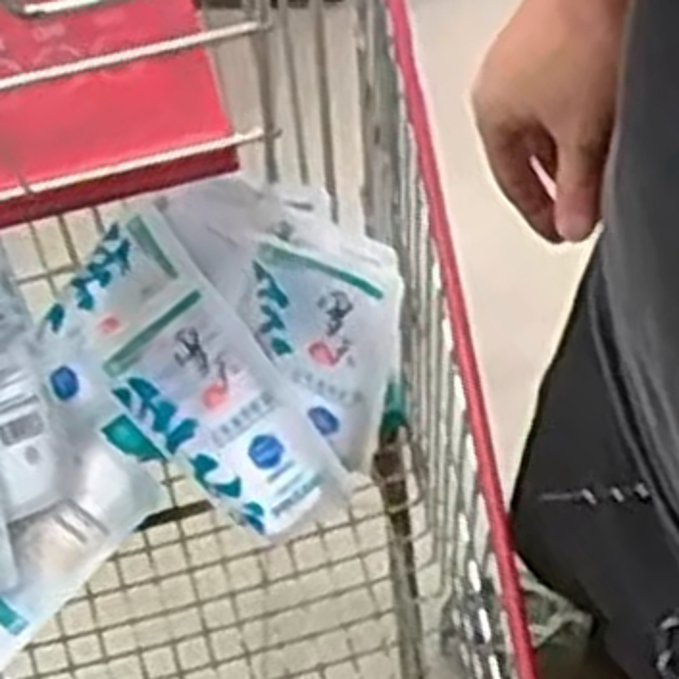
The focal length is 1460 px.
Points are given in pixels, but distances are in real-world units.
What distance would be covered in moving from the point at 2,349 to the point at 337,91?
0.296 meters

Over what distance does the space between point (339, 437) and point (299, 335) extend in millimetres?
84

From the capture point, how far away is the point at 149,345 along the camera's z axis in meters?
1.054

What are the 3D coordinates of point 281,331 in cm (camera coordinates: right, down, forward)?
(-4.0, -0.4, 102.0)

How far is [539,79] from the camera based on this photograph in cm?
63.1

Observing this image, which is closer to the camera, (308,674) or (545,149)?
(545,149)

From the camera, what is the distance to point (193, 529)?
1.073 meters

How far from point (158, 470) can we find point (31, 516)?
105mm

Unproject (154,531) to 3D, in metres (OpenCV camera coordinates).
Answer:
(-0.136, 0.142, 1.073)

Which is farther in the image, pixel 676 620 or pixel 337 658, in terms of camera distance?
pixel 337 658

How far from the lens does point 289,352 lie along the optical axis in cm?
102.9

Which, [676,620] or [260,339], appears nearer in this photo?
[676,620]

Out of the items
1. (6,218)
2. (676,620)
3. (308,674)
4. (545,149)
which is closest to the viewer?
(676,620)

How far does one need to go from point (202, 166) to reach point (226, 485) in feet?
0.853

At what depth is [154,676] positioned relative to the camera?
3.369 feet

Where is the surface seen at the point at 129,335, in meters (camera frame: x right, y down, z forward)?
(-0.149, -0.002, 1.057)

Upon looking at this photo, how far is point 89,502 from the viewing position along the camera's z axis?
1.067 m

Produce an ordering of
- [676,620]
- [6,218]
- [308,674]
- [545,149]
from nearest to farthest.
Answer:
[676,620]
[545,149]
[6,218]
[308,674]

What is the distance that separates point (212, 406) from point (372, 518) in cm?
14.4

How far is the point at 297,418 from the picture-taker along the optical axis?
1030 millimetres

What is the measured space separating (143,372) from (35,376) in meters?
0.076

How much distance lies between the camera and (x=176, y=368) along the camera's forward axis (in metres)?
1.057

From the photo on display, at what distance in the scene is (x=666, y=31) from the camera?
1.069 feet
